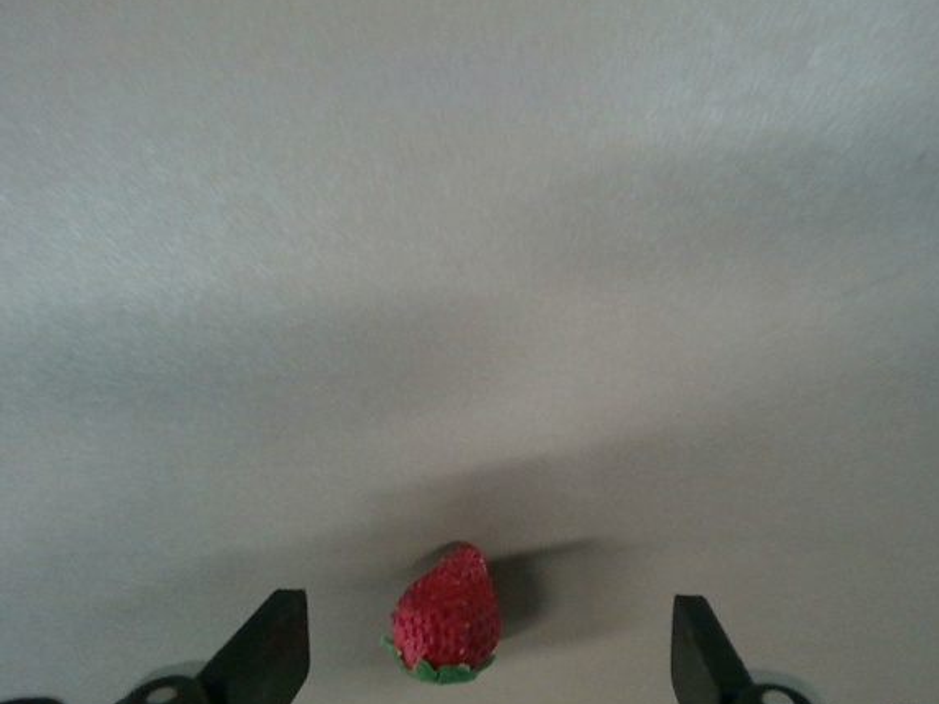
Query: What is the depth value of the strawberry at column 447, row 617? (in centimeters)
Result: 17.1 centimeters.
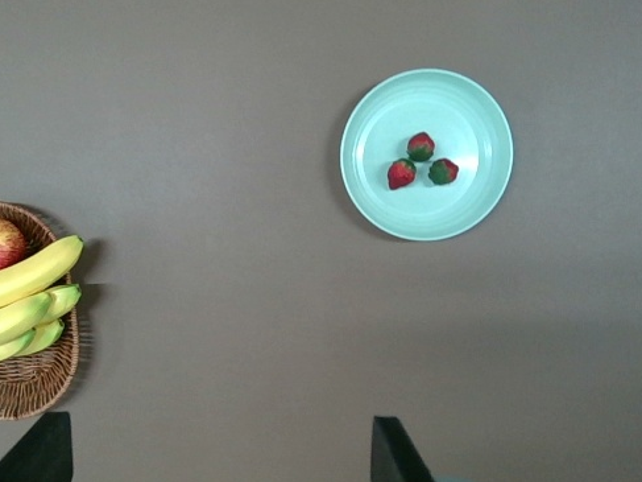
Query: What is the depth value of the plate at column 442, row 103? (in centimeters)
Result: 60.8 centimeters.
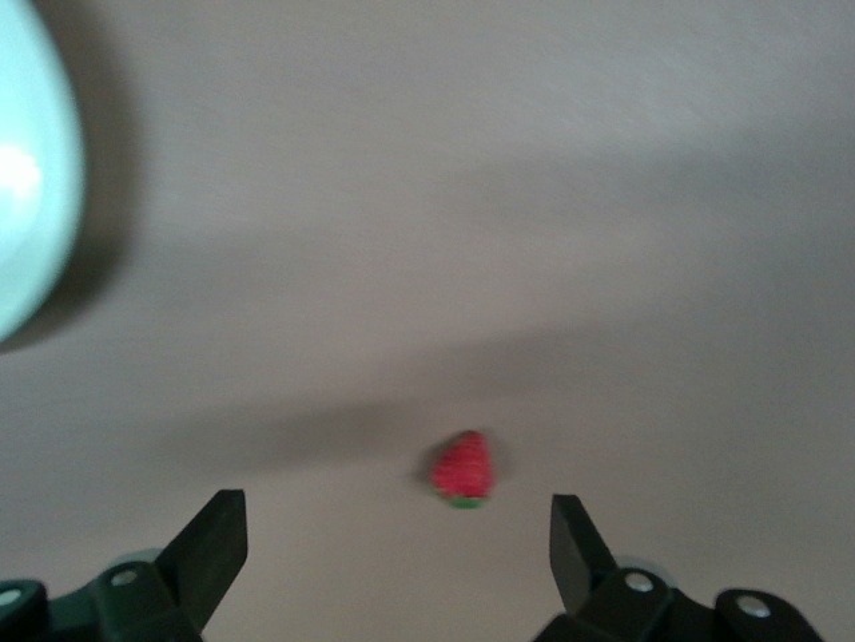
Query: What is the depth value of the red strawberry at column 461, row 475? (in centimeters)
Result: 25.6 centimeters.
